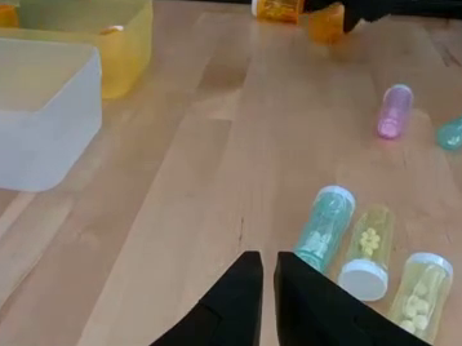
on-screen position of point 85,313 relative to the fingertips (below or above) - below
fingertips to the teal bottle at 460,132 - 340 millimetres
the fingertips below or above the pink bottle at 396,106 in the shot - below
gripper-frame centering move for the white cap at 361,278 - right: 66 millimetres / down: 69 millimetres
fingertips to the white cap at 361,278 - 149 millimetres
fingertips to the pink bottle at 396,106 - 335 millimetres
